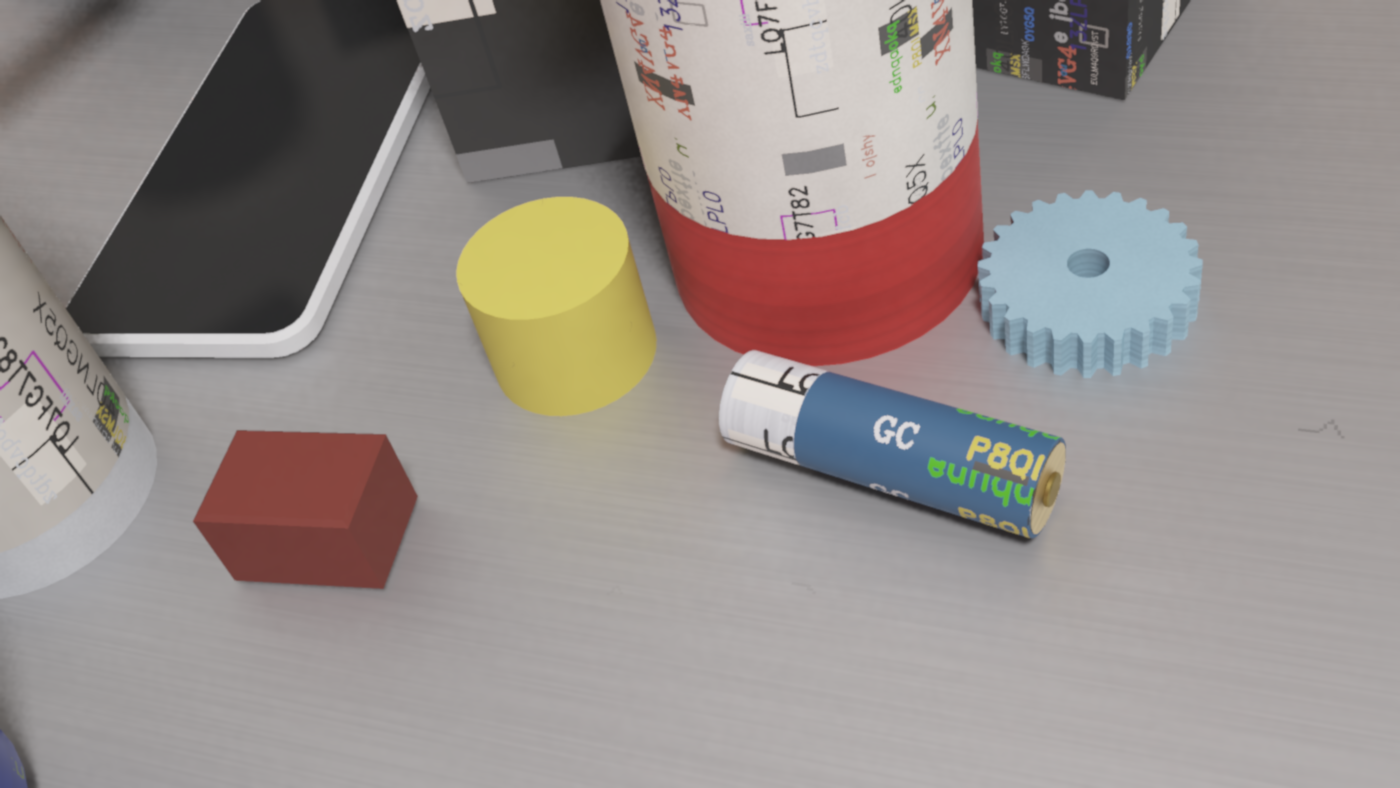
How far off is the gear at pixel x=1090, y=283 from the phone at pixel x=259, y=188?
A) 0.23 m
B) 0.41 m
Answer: A
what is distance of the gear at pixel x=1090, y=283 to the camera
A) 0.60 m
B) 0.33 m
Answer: B
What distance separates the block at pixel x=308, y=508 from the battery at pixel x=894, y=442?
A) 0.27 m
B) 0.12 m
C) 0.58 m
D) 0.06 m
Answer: B
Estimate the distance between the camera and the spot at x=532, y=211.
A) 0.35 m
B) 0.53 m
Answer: A
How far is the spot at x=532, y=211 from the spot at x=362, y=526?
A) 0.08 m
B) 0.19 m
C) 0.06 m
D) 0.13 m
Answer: A
